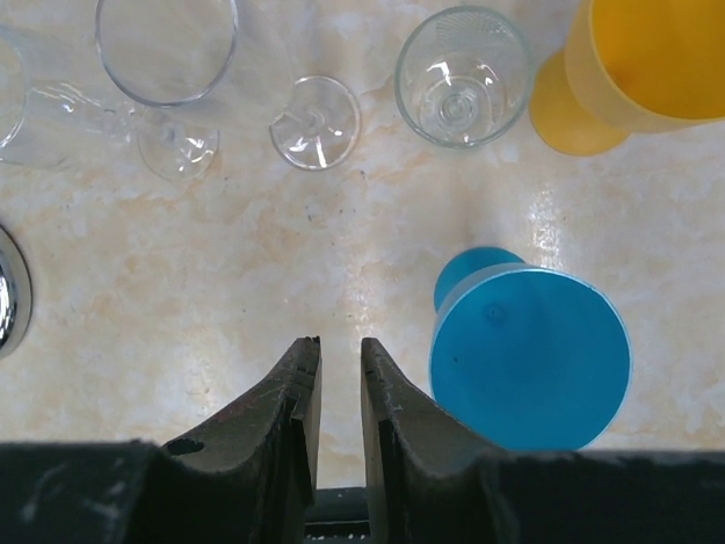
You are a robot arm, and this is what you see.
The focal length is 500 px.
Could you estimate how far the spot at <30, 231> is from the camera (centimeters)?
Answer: Approx. 42.3 centimeters
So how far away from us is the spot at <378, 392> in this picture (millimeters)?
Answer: Approx. 100 millimeters
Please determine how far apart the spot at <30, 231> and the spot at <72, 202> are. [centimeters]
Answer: Approx. 5.0 centimeters
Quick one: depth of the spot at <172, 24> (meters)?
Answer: Approx. 0.168 meters
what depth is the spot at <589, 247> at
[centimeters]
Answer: Approx. 35.5 centimeters
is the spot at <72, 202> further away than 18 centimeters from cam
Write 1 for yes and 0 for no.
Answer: 1
